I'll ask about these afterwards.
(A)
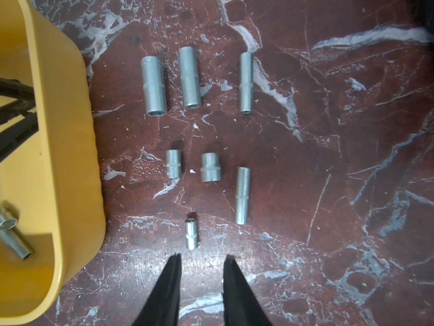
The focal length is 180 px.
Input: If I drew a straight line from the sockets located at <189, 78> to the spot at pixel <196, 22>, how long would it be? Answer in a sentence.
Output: The Euclidean distance from the sockets located at <189, 78> to the spot at pixel <196, 22> measures 5.7 cm.
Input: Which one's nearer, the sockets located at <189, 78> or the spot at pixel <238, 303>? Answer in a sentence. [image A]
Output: Of the two, the sockets located at <189, 78> and the spot at pixel <238, 303>, the one nearest the camera is the spot at pixel <238, 303>.
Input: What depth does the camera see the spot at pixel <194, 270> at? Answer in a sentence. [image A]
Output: Along the camera's viewing axis, the spot at pixel <194, 270> is 17.9 cm out.
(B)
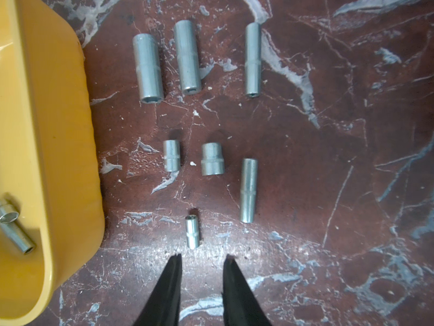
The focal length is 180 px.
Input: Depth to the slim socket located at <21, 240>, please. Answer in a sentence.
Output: By my estimate, the slim socket located at <21, 240> is 18.0 cm from the camera.
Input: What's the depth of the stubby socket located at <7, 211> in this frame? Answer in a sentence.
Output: By my estimate, the stubby socket located at <7, 211> is 17.7 cm from the camera.
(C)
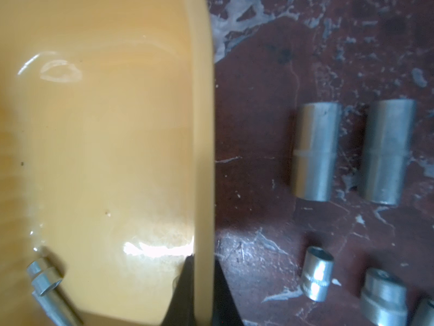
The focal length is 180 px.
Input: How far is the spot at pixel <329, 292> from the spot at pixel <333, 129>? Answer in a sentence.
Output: The segment joining the spot at pixel <329, 292> and the spot at pixel <333, 129> has a length of 9.9 cm.
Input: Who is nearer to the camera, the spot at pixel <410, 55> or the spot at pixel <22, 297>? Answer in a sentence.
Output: When the spot at pixel <410, 55> and the spot at pixel <22, 297> are compared by distance to the camera, the closer is the spot at pixel <410, 55>.
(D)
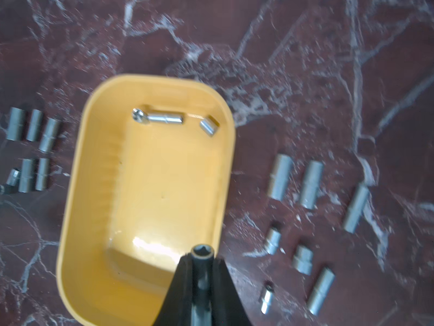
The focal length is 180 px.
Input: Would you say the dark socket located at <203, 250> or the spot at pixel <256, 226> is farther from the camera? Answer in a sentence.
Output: When the dark socket located at <203, 250> and the spot at pixel <256, 226> are compared by camera distance, the farther is the spot at pixel <256, 226>.
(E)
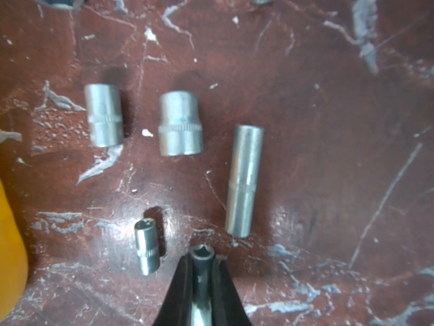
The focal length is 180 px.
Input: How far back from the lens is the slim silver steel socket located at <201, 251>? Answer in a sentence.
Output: Along the camera's viewing axis, the slim silver steel socket located at <201, 251> is 9.0 cm out.
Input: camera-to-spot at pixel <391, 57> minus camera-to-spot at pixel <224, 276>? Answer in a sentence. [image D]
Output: The front-to-back separation from the spot at pixel <224, 276> back to the spot at pixel <391, 57> is 14.2 cm.
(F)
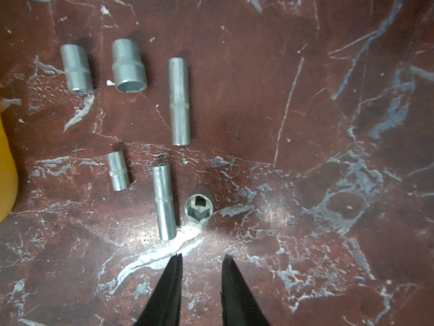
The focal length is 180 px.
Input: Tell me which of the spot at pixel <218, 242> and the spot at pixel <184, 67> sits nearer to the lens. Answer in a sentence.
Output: Of the two, the spot at pixel <218, 242> and the spot at pixel <184, 67>, the one nearest the camera is the spot at pixel <184, 67>.
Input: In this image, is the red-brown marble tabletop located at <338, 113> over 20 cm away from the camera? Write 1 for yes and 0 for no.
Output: 0
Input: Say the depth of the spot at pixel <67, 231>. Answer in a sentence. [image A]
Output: The spot at pixel <67, 231> is at a depth of 12.6 cm.
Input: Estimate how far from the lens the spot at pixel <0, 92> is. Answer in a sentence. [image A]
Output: The spot at pixel <0, 92> appears at a camera distance of 11.3 cm.
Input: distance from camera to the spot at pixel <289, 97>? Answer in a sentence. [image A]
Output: Measured from the camera, the spot at pixel <289, 97> is 16.7 cm away.
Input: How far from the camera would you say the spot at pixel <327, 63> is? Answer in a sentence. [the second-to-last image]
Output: The camera depth at the spot at pixel <327, 63> is 8.0 cm.
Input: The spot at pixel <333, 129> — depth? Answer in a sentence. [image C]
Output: The camera is separated from the spot at pixel <333, 129> by 9.6 cm.
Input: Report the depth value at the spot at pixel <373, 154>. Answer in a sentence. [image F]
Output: The image puts the spot at pixel <373, 154> at a depth of 11.8 cm.
